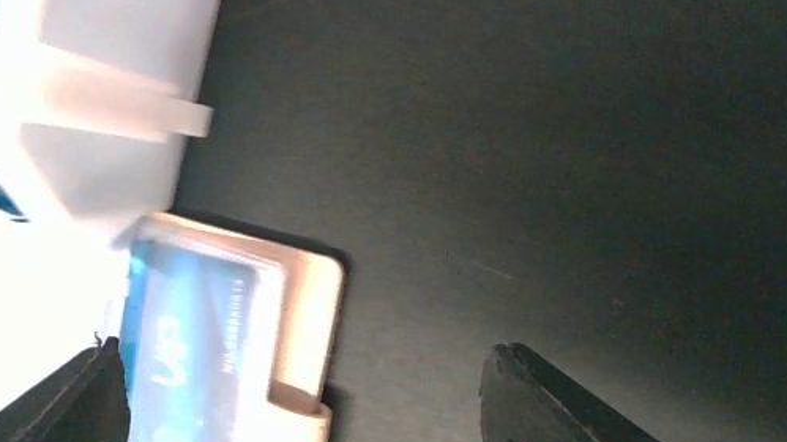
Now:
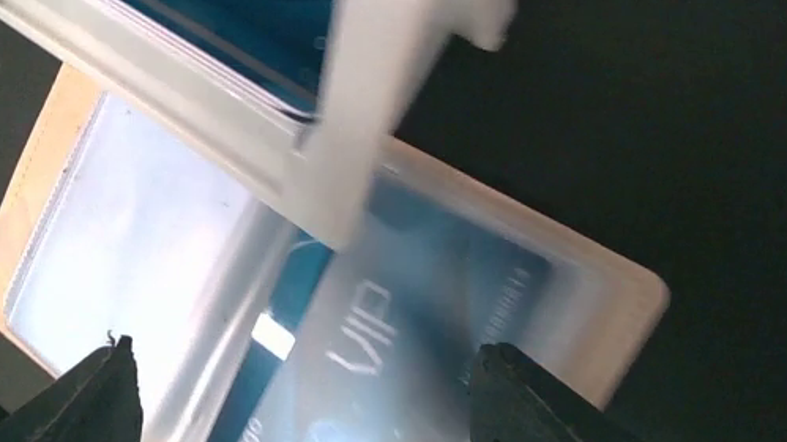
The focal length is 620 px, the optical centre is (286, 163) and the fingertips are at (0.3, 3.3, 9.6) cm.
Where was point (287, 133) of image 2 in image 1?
[23, 232]
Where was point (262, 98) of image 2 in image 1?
[3, 216]
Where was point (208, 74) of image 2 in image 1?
out of view
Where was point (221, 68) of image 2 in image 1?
out of view
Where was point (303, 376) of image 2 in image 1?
[143, 400]
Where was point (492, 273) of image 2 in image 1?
[224, 288]
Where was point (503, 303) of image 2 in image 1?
[233, 307]
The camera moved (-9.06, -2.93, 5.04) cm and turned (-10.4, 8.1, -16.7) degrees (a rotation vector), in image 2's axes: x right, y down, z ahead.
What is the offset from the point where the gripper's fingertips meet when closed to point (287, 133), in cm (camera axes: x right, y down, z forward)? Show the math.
Match in image 1: (23, 232)
Lens distortion: small
Without the rotation = (23, 232) rotated by (10.4, -8.1, 16.7) degrees = (-82, 23)
Shift in x = -82 - 287 = -369 px
Pixels from centre = -82 - 286 = -368 px
Depth = (focal length · move right - pixels from centre · move ahead) / shift = (620 · (-9.06) - (-368) · 5.04) / (-369) = (-5617.2 - (-1854.72)) / (-369) = -3762.48 / (-369) = 10.2 cm
Right of the camera = (x - centre x) · depth / focal length = (287 - 286) · 10.2 / 620 = 0.0 cm
Down from the camera = (y - centre y) · depth / focal length = (133 - 163) · 10.2 / 620 = -0.5 cm
Offset = (right, down, depth) - fingertips = (0.0, -0.5, 10.2) - (0.3, 3.3, 9.6) = (-0.3, -3.8, 0.6) cm
If I closed now, would that point be between the fingertips? no
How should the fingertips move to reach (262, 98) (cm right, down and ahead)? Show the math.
Match in image 1: (3, 216)
Lens distortion: small
Without the rotation = (3, 216) rotated by (10.4, -8.1, 16.7) degrees = (-102, -1)
Shift in x = -102 - 262 = -364 px
Pixels from centre = -102 - 286 = -388 px
Depth = (focal length · move right - pixels from centre · move ahead) / shift = (620 · (-9.06) - (-388) · 5.04) / (-364) = (-5617.2 - (-1955.52)) / (-364) = -3661.68 / (-364) = 10.1 cm
Right of the camera = (x - centre x) · depth / focal length = (262 - 286) · 10.1 / 620 = -0.4 cm
Down from the camera = (y - centre y) · depth / focal length = (98 - 163) · 10.1 / 620 = -1.1 cm
Offset = (right, down, depth) - fingertips = (-0.4, -1.1, 10.1) - (0.3, 3.3, 9.6) = (-0.7, -4.4, 0.5) cm
If I closed now, would that point be between the fingertips? no
